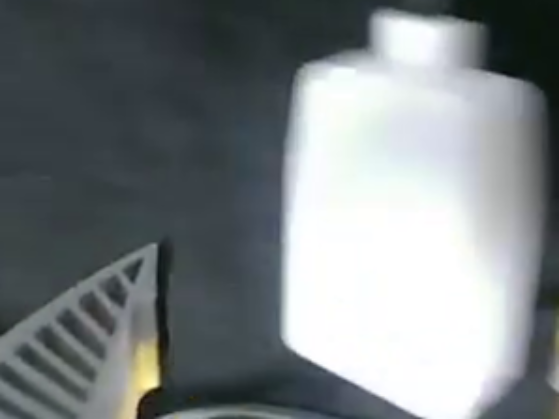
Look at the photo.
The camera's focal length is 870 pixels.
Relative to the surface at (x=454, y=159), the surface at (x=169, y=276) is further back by 75 millimetres.
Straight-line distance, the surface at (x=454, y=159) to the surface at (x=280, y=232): 61 millimetres.
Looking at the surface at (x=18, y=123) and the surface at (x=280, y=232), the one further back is the surface at (x=18, y=123).
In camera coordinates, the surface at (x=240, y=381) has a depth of 194 millimetres.
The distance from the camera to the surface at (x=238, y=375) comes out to 194 millimetres.
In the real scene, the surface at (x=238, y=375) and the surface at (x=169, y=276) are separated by 26 millimetres, point to point.
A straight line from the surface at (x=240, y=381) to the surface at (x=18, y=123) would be 80 millimetres long.
